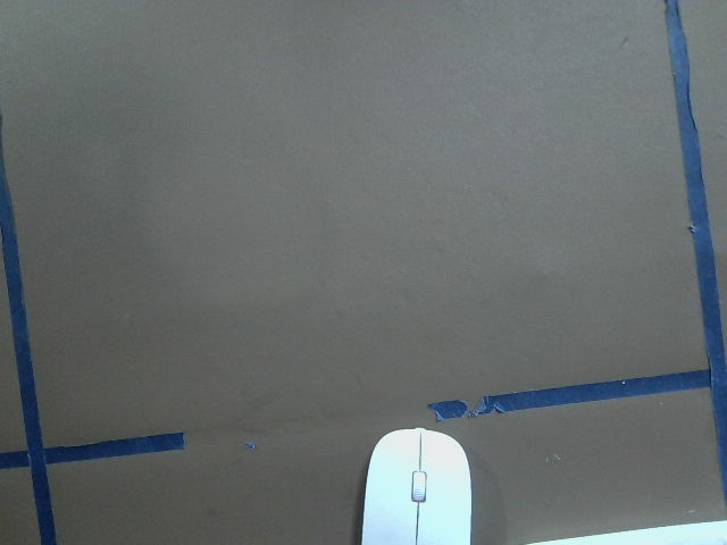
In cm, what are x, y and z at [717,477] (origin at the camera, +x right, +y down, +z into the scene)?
(19.7, 11.3, 29.2)

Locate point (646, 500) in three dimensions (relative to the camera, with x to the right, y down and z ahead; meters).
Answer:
(0.158, 0.126, 0.294)

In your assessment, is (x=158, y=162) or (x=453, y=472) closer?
(x=453, y=472)

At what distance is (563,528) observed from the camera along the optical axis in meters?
0.297

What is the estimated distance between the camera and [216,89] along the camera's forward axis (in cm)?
30.7

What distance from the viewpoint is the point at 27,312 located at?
31.5cm

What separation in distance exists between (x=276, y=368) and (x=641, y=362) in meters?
0.206

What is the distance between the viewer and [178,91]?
0.309 metres

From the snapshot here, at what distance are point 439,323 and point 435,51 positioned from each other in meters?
0.154

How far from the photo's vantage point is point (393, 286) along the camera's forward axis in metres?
0.302

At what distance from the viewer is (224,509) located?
0.308 metres

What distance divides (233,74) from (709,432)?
337mm

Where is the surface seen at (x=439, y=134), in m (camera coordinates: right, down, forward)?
(0.043, -0.080, 0.300)

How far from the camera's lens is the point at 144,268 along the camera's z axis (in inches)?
12.22

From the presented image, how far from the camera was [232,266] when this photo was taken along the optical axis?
307 mm

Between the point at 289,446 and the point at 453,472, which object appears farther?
the point at 289,446

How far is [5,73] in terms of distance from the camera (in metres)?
0.314

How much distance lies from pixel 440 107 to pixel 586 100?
8.2 cm

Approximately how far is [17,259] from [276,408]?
0.179 metres

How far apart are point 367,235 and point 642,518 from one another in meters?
0.221
